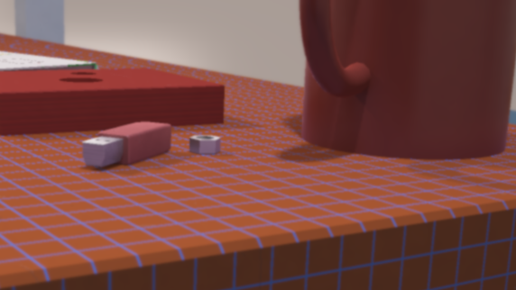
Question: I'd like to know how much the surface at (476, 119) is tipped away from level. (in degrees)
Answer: 90 degrees.

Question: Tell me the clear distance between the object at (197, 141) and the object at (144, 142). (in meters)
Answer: 0.006 m.

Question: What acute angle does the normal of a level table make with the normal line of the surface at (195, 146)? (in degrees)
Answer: 90 degrees.

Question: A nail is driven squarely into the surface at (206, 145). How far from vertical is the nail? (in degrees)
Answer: 90 degrees.

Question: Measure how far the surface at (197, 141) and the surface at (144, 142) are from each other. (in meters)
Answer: 0.023 m.

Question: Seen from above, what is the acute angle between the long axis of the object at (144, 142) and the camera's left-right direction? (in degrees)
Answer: 68 degrees.

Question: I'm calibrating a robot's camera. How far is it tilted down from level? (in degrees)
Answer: 10 degrees.

